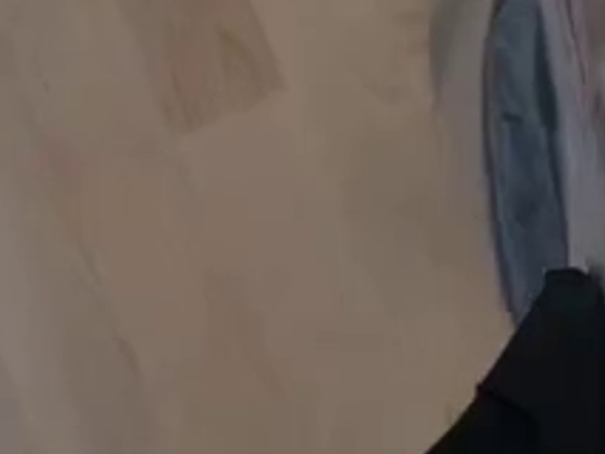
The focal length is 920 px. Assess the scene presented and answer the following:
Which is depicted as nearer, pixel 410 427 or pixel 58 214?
pixel 410 427

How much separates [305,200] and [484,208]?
6.0cm

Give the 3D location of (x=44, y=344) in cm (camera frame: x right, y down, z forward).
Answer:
(-8.4, 3.9, 34.8)

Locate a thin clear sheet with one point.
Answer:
(563,58)

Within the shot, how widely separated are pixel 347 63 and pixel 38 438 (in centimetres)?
16.7

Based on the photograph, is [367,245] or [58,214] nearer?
[367,245]

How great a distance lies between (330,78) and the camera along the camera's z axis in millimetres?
313

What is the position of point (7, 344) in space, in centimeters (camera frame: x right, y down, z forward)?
(-9.7, 3.9, 35.2)

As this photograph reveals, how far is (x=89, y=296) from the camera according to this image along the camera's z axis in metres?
0.342

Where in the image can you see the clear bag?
(578, 245)

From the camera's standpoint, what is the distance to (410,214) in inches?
12.18

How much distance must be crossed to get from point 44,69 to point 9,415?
12.0cm

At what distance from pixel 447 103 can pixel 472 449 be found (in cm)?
24.7

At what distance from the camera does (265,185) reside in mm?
322

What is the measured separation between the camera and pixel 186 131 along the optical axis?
1.076 feet

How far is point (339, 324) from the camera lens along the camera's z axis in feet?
1.047

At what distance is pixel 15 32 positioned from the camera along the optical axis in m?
0.342

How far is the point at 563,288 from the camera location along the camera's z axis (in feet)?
0.315

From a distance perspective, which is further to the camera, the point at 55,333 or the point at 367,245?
the point at 55,333
